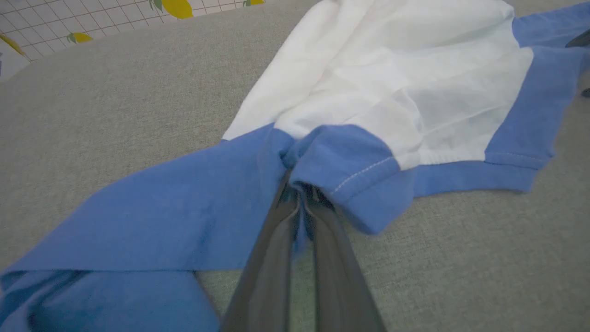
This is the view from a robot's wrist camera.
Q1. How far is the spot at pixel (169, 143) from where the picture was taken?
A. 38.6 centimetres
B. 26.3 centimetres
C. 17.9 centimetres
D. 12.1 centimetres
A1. C. 17.9 centimetres

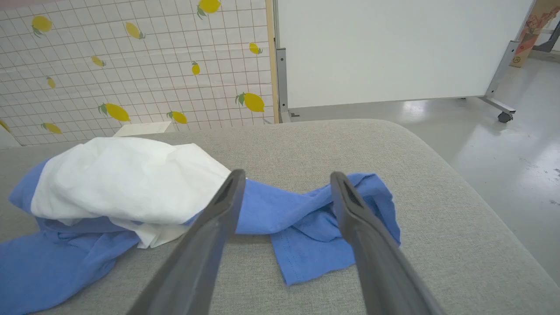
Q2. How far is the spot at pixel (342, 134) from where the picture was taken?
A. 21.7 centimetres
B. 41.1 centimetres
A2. B. 41.1 centimetres

